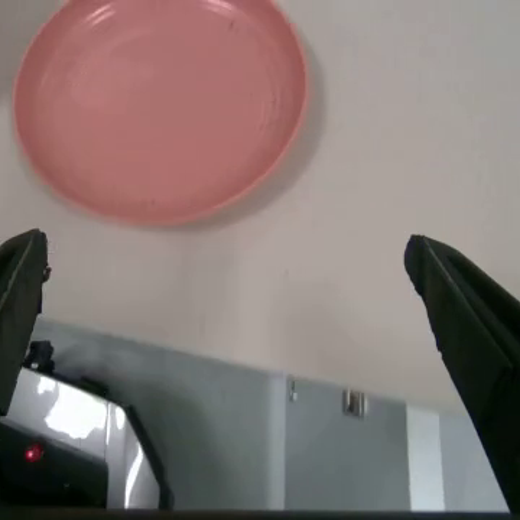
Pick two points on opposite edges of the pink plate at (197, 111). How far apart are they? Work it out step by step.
Actual size ≈ 18.0 cm
Edges: (15, 111), (302, 111)
Apparent size = 302 − 15 = 287 px
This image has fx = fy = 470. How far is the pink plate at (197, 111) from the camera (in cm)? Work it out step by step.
Distance from the camera = focal length × actual size / apparent size = 470 × 18.0 / 287 = 29.5 cm
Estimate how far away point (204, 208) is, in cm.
28.4
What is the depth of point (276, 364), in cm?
25.4
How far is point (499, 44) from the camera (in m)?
0.315
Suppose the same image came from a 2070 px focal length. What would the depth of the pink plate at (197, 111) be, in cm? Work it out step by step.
Distance from the camera = focal length × actual size / apparent size = 2070 × 18.0 / 287 = 129.8 cm
